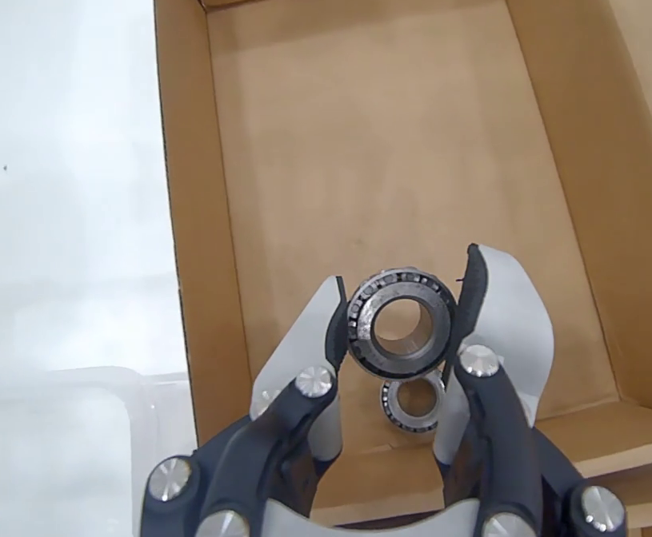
> Judge whether the spot at pixel [399, 354] lies more than 5 centimetres away from the camera.
Yes.
> So which is further, the spot at pixel [130, 146] or the spot at pixel [398, 91]?
The spot at pixel [130, 146].
> Which lies at the greater depth: the spot at pixel [554, 11] or the spot at pixel [78, 203]?
The spot at pixel [78, 203].
> Depth of the spot at pixel [558, 93] from the viewer (cm)?
About 19.3 centimetres.
> Camera distance of the spot at pixel [110, 160] (cm)?
About 26.8 centimetres.
